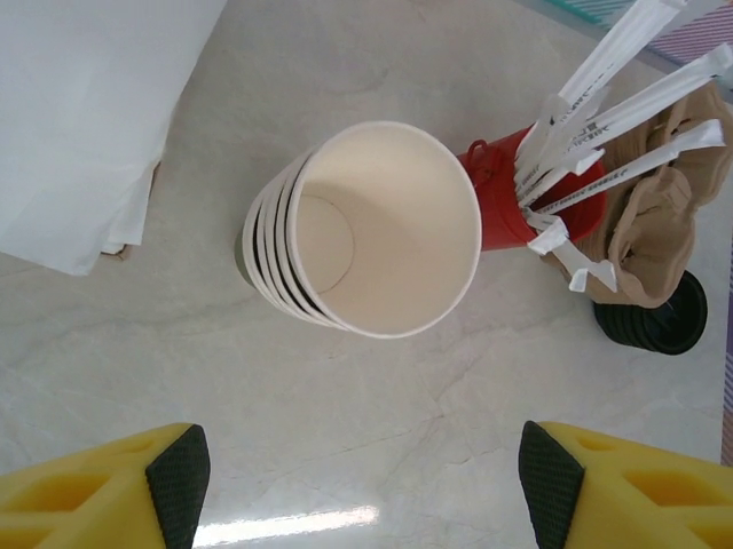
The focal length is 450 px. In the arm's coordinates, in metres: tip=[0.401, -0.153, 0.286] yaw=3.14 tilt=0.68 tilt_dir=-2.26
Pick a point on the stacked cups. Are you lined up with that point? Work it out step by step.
Stacked cups: at (384, 229)
Spot straight below the gripper: (197, 342)
Error right in the picture ≈ 0.098 m
Error up in the picture ≈ 0.073 m
Picture right, in the arm's axes = (cos(yaw), sin(yaw)) = (cos(3.14), sin(3.14)) = (-1.000, 0.002)
Picture up, in the arm's axes = (-sin(yaw), cos(yaw)) = (-0.002, -1.000)
Move = error right * picture right + error up * picture up = 0.098 * (-1.000, 0.002) + 0.073 * (-0.002, -1.000) = (-0.098, -0.073) m
Target = tip + move = (0.401, -0.153) + (-0.098, -0.073) = (0.303, -0.226) m
Distance to move = sqrt((-0.098)^2 + (-0.073)^2) = 0.122 m
Lined up (within 0.02 m)? 0.122 >= 0.02, so no
